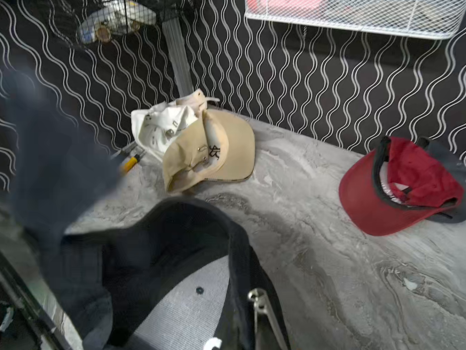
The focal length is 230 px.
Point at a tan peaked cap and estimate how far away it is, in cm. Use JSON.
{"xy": [185, 155], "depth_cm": 61.4}
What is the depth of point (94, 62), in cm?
65.6
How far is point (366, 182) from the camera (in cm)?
51.6
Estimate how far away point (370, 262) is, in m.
0.451
